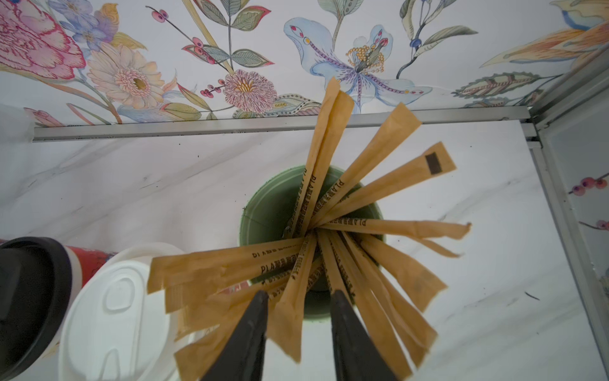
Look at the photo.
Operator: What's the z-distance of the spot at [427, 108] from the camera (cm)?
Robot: 36.2
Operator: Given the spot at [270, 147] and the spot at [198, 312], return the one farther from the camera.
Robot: spot at [270, 147]
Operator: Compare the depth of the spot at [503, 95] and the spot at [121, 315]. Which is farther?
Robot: spot at [503, 95]
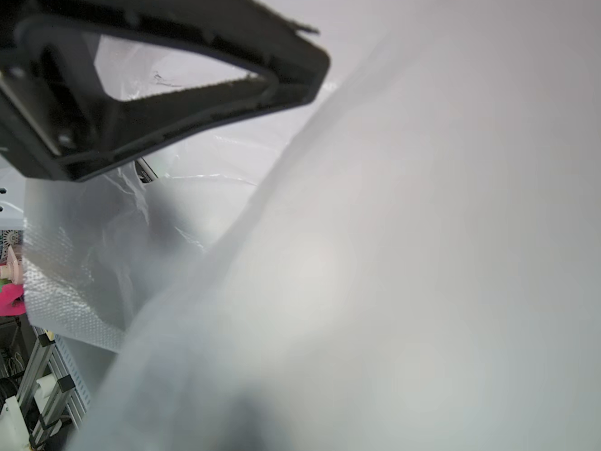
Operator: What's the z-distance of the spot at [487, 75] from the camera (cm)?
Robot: 25.9
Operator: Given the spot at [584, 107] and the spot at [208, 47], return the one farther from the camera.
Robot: spot at [584, 107]
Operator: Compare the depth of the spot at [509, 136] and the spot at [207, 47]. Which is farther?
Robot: spot at [509, 136]
